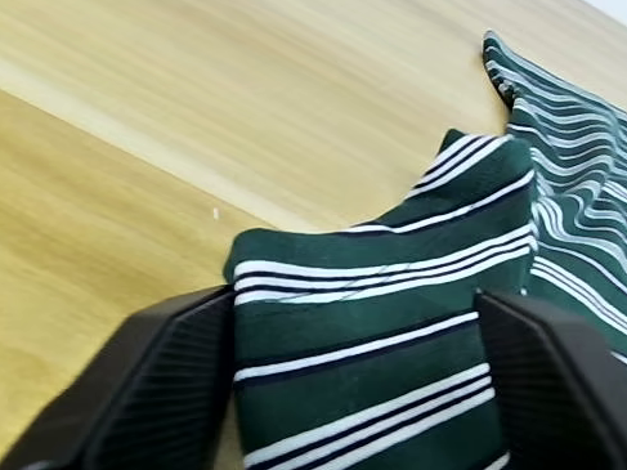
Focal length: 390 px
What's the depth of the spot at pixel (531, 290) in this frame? The depth is 126mm.
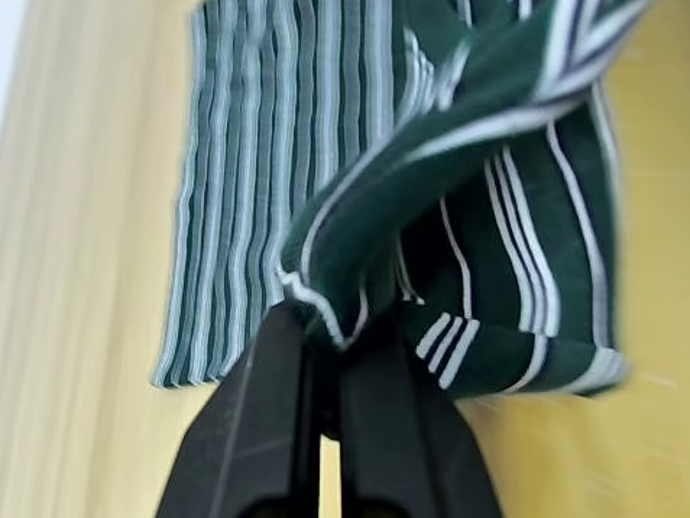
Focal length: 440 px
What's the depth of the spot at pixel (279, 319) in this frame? The depth is 74mm.
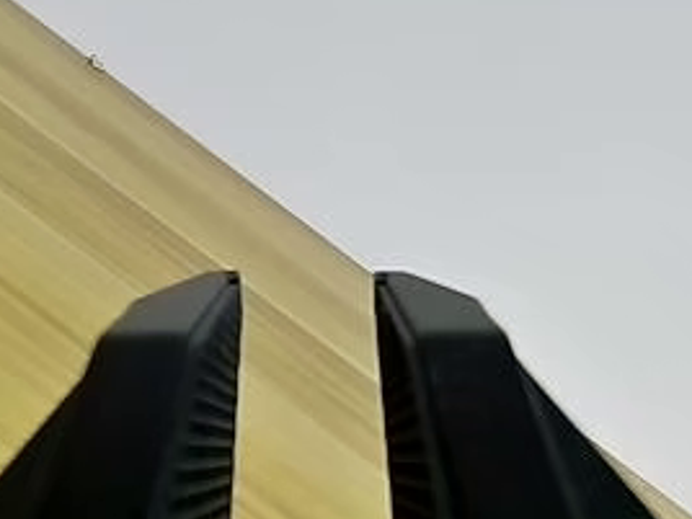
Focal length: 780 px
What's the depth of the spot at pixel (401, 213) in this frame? The depth is 713mm.
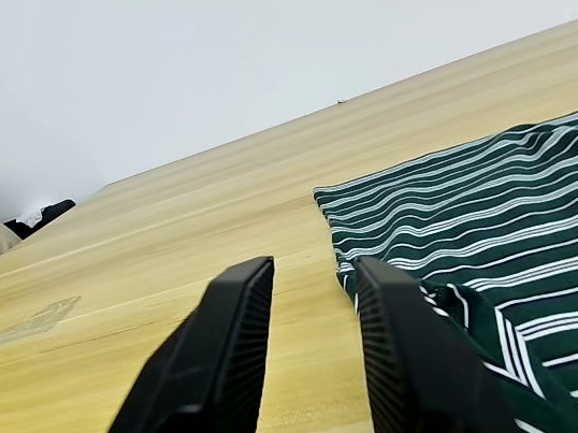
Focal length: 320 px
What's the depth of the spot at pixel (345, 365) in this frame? The depth is 172mm.
